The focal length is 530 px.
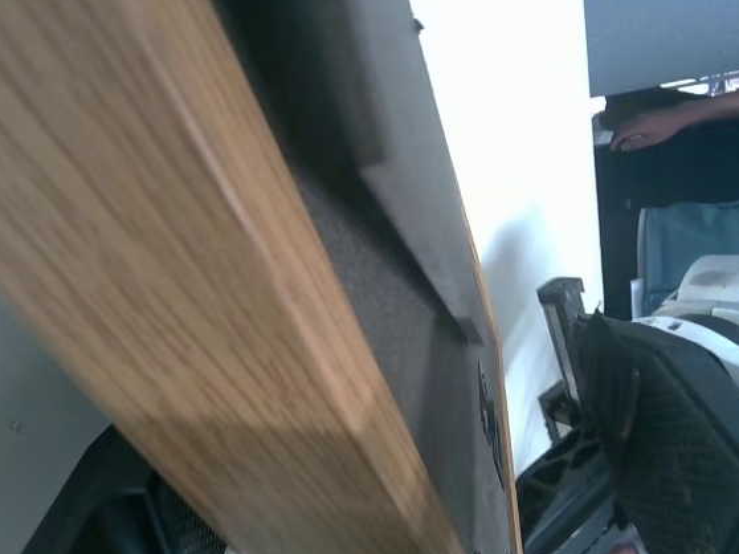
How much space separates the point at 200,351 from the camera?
1.95 inches

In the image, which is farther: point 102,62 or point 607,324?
point 607,324

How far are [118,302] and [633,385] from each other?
69 millimetres

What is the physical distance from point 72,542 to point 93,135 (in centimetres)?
4.4

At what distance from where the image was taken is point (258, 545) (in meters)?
0.06

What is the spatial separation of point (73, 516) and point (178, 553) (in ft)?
0.04

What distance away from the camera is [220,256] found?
0.05m

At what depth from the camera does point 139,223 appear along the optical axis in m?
0.05

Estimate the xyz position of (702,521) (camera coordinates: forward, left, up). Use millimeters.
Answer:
(62, -41, -30)

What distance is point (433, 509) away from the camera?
6.3cm

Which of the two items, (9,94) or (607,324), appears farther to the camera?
(607,324)

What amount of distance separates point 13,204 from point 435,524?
0.185 ft

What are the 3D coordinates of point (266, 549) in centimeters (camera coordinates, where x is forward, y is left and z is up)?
(6.1, 1.2, -3.2)

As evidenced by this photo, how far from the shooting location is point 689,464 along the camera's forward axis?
0.06m

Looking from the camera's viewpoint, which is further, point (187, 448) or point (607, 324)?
point (607, 324)

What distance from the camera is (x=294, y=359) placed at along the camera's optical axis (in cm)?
4.9

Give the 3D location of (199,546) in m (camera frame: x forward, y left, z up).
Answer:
(0.068, 0.022, -0.036)

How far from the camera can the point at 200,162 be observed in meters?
0.04

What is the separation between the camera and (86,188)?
1.79 inches
